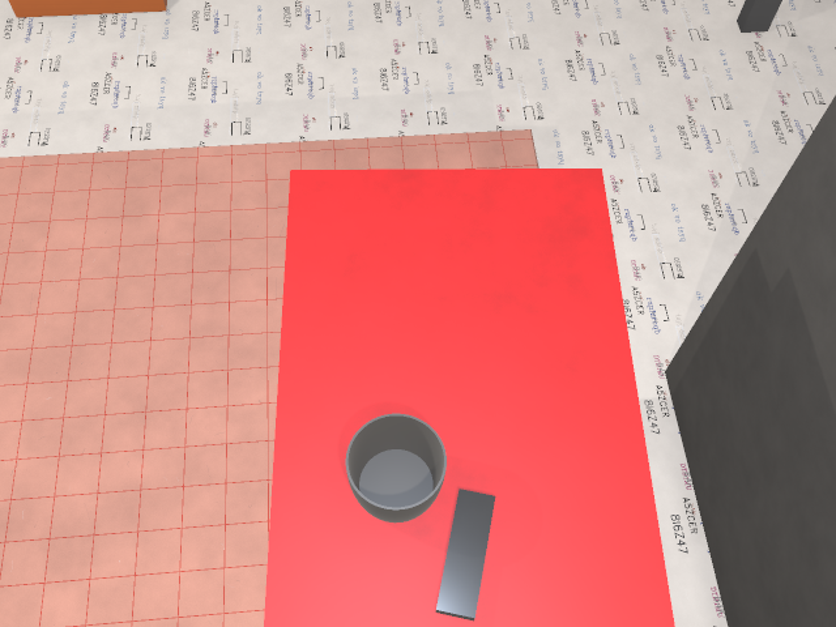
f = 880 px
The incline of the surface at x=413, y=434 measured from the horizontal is 85 deg.
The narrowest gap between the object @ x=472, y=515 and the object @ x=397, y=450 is 0.017 m.
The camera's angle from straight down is 29 deg.
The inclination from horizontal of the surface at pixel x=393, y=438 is 80 deg.
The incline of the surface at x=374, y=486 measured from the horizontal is 0 deg.
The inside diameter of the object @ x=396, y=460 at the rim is 0.076 m.
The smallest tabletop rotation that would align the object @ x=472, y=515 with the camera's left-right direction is 78 deg.
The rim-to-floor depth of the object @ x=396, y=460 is 0.059 m.
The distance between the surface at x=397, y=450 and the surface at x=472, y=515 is 0.086 m.
